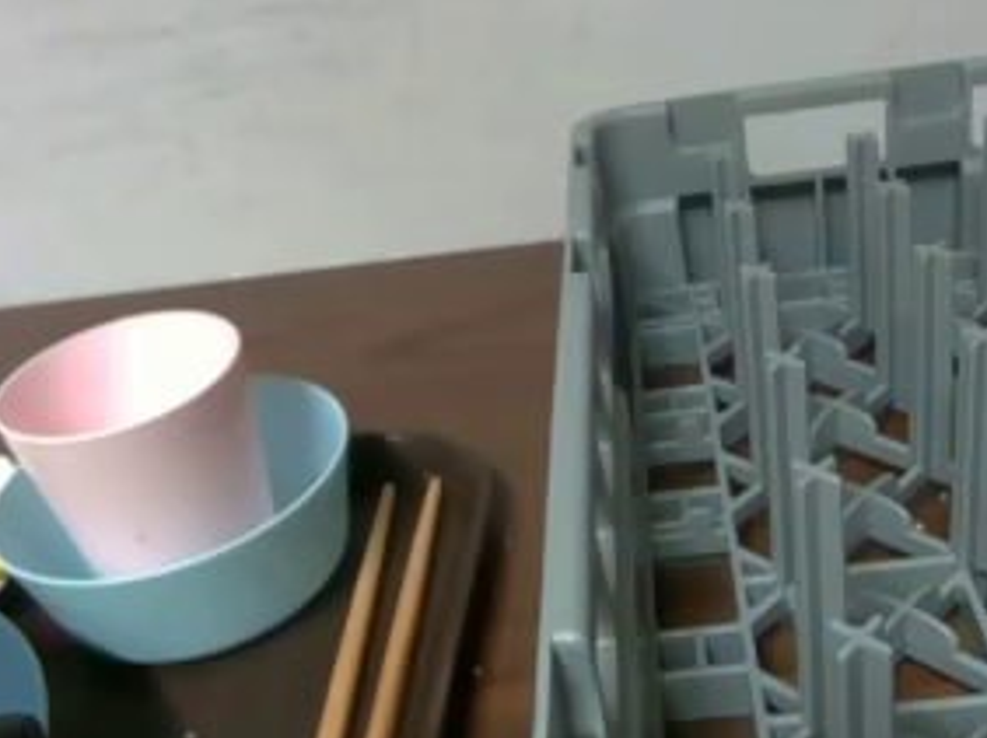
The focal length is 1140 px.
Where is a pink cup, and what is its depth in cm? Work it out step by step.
Pixel: (162, 438)
Edge pixels: (33, 479), (252, 406)
Size in the image = sqrt((252 - 33)^2 + (479 - 406)^2) = 231 px
Physical size: about 6.5 cm
Depth = focal length * physical size / size in the image = 1140 * 6.5 / 231 = 32.1 cm
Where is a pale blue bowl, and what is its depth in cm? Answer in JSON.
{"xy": [201, 606], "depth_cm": 34.5}
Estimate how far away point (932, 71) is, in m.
0.474
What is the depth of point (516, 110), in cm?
58.9
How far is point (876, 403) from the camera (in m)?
0.427
